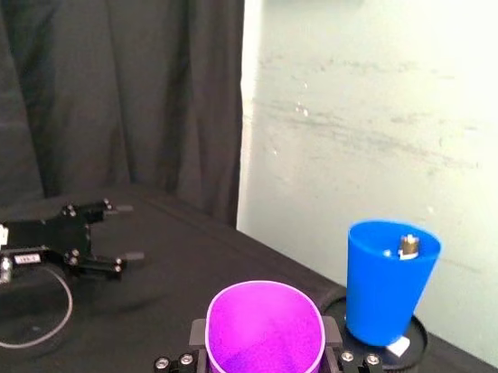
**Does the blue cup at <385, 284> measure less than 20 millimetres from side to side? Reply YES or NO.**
NO

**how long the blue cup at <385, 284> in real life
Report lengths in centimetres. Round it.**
9 centimetres

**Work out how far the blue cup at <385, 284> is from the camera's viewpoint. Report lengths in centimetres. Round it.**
24 centimetres

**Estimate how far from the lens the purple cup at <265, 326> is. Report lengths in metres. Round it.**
0.17 metres

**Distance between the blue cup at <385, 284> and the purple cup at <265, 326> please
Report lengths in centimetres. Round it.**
11 centimetres

